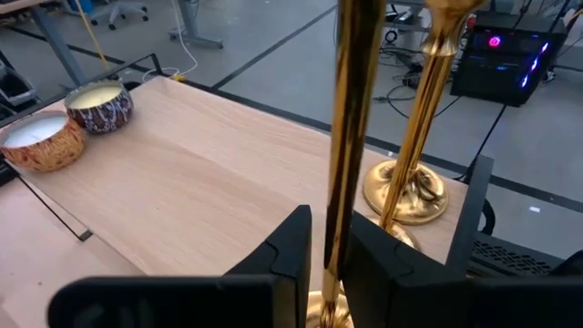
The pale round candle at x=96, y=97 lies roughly 31.4 centimeters from the fingertips.
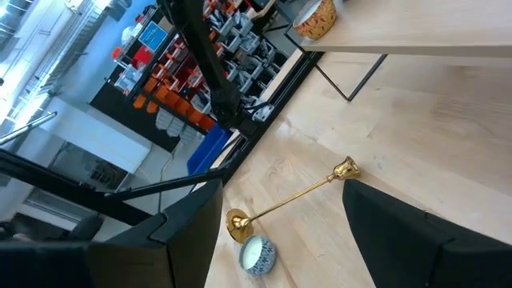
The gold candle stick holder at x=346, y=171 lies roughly 29.3 centimeters from the fingertips.
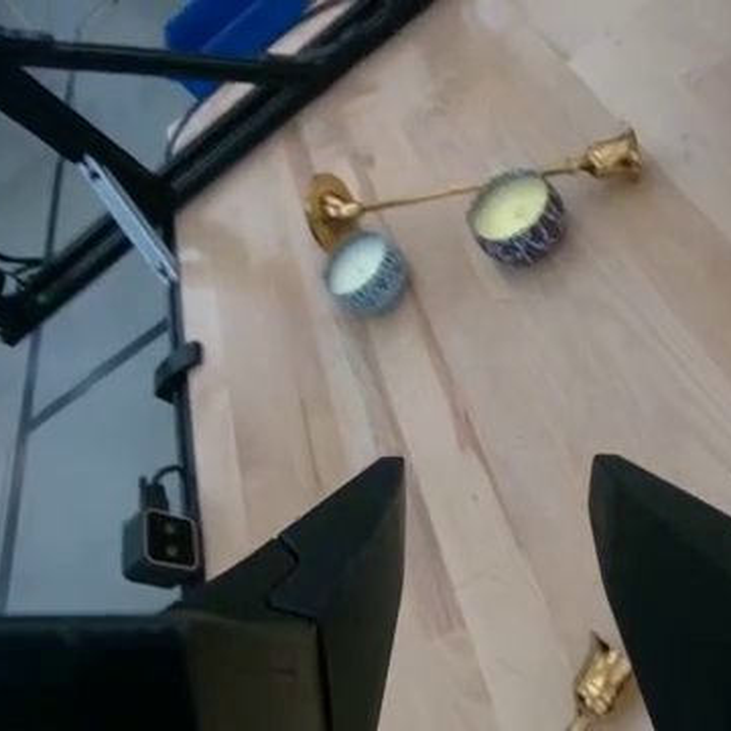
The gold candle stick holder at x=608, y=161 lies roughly 36.3 centimeters from the fingertips.
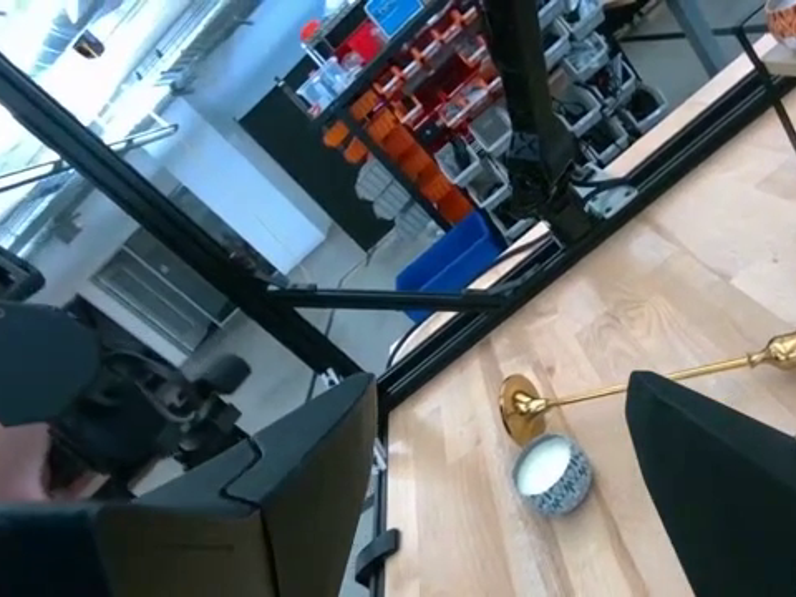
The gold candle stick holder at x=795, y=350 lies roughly 32.4 centimeters from the fingertips.
